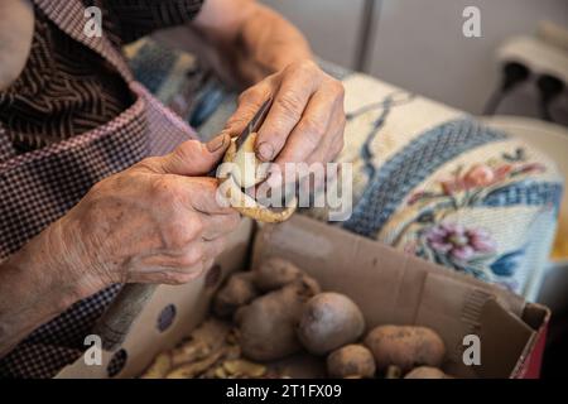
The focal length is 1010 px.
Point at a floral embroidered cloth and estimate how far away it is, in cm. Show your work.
Position in the image: (427, 178)
Endpoints: (139, 46), (552, 235)
Apparent size = √((552 − 139)² + (235 − 46)²) = 454 px
Real size ≈ 46.6 cm
Distance = focal length × real size ÷ apparent size = 1010 × 46.6 ÷ 454 = 103.7 cm
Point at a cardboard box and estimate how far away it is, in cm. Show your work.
Position in the image: (372, 294)
Endpoints: (62, 370), (547, 309)
Apparent size = √((547 − 62)² + (370 − 309)²) = 489 px
Real size ≈ 46.4 cm
Distance = focal length × real size ÷ apparent size = 1010 × 46.4 ÷ 489 = 95.8 cm
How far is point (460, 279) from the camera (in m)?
0.937
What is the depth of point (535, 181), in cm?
102.6
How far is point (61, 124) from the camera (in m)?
0.930
